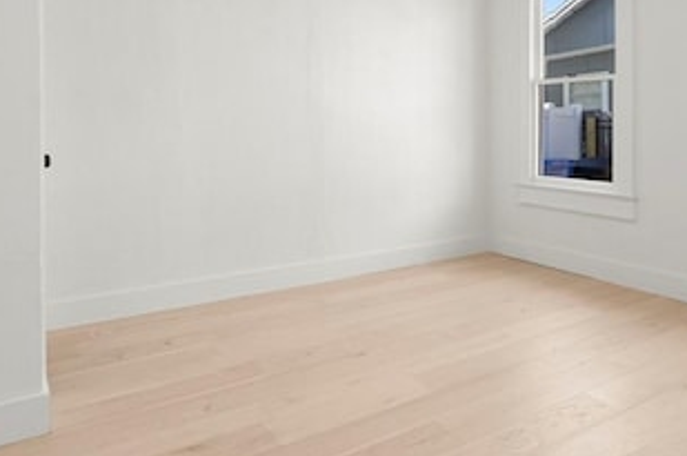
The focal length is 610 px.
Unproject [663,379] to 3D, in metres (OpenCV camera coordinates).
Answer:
(1.34, 0.63, 2.44)

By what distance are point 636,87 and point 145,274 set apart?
3.14 meters

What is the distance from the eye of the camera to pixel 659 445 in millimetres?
1982

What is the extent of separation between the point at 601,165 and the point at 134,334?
309 centimetres

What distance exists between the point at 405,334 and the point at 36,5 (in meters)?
2.12

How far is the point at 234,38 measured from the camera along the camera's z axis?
12.7 ft

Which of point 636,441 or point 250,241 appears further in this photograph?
point 250,241

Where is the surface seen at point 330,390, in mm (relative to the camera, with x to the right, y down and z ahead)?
(-21, 634, 2648)

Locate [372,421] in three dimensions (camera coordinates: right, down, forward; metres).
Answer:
(0.13, 0.68, 2.35)

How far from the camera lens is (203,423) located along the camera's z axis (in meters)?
2.48

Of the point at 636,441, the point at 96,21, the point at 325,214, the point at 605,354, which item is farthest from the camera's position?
the point at 325,214

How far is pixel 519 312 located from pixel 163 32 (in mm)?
2600

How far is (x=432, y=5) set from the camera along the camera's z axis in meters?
4.46

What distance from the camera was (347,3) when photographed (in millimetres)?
4160

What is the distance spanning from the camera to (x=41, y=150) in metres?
2.40

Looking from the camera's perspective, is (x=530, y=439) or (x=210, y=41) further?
(x=210, y=41)

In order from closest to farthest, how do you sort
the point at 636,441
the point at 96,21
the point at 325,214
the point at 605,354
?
1. the point at 636,441
2. the point at 605,354
3. the point at 96,21
4. the point at 325,214

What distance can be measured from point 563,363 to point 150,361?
1866mm

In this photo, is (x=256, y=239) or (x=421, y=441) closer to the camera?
(x=421, y=441)

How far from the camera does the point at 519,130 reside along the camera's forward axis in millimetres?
4542

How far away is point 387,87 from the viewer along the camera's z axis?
4403mm

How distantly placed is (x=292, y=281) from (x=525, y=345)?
178 cm

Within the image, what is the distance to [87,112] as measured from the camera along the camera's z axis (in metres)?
3.60
